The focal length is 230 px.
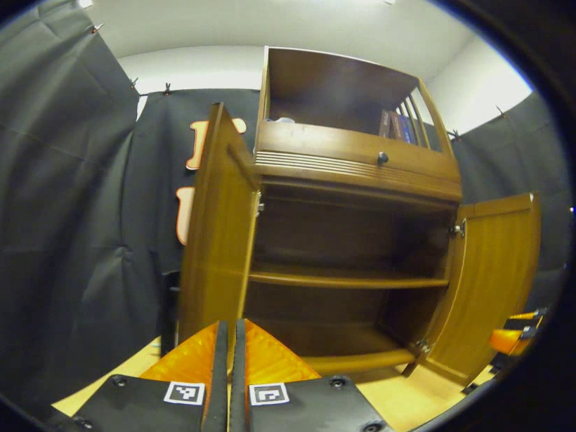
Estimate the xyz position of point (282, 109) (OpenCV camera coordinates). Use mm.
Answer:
(2, -525, 891)

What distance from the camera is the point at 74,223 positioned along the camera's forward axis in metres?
0.529

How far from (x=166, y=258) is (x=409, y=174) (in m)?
1.006

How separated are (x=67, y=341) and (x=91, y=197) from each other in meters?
0.682

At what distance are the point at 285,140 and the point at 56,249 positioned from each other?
0.808 metres

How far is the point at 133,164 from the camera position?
84.1 cm

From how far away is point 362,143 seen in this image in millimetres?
492

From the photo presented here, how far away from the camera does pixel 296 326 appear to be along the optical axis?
2.557ft

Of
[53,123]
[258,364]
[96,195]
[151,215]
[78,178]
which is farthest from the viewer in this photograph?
[151,215]

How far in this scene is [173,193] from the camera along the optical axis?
91.2 cm

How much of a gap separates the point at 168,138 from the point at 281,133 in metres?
0.763

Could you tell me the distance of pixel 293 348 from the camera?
0.598 metres

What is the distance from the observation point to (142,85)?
1001 mm

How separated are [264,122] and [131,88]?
926 mm

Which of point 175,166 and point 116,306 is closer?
point 116,306

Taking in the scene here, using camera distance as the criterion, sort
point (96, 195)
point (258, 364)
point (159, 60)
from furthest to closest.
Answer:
point (159, 60), point (96, 195), point (258, 364)

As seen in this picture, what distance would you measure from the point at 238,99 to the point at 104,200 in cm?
87.6

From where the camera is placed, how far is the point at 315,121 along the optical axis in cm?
91.3

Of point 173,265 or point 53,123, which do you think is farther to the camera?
point 173,265

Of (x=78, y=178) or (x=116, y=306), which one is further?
(x=116, y=306)

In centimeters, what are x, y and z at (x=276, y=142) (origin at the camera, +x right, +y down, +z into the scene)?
(-1.9, -18.4, 47.7)

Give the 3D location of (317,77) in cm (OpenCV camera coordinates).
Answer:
(15.8, -61.4, 73.5)

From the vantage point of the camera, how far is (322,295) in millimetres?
802
